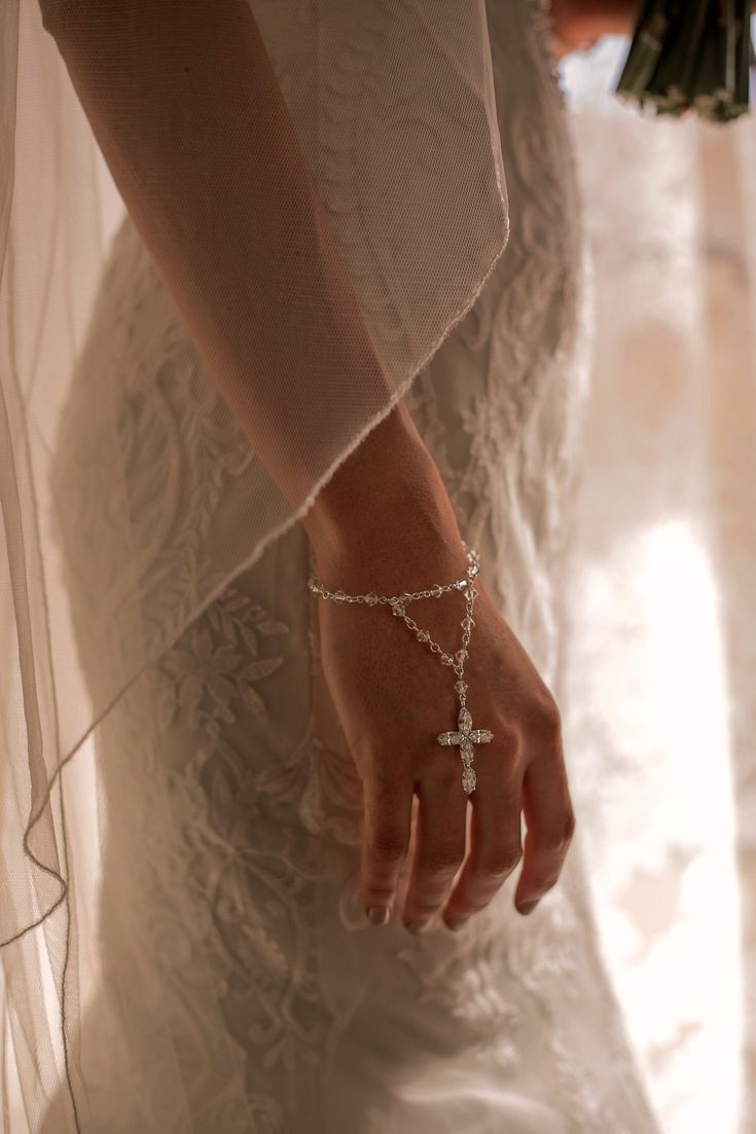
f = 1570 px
Question: Depth check: which is nearer the camera, point 536,946 or the rosary hand chain?
1) the rosary hand chain
2) point 536,946
Answer: 1

Question: Is point 43,122 less than 30 in from the camera?
1) Yes
2) No
Answer: 1

Question: What distance separates the crystal cross pendant from the camera?
1) 4.6 in
2) 10.1 in
3) 22.1 in
4) 2.1 in
Answer: 3

